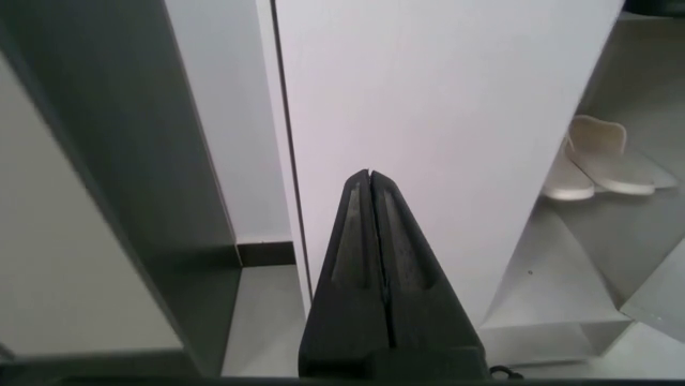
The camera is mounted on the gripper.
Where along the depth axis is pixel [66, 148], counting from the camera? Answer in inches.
I'd estimate 12.5 in.
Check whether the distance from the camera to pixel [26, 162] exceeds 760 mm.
nope
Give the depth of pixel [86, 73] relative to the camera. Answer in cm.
Roughly 33.9 cm from the viewpoint.
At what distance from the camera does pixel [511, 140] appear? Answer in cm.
Looks like 33.9 cm.
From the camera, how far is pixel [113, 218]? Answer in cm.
It's roughly 37.9 cm from the lens.
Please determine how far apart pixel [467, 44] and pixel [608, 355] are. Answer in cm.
The distance is about 73.3 cm.
